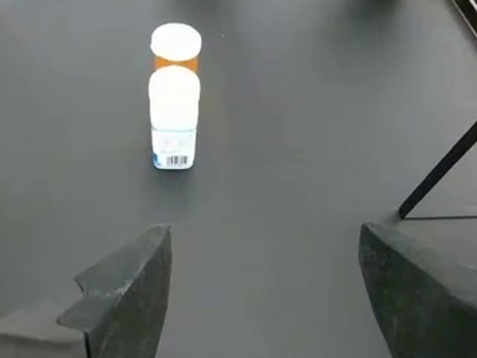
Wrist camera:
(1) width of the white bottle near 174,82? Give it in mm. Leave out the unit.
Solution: 37
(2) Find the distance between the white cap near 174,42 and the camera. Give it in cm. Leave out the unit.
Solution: 39.8
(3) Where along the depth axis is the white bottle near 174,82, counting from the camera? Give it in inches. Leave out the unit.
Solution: 13.3
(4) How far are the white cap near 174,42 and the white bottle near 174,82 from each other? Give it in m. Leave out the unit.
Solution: 0.078
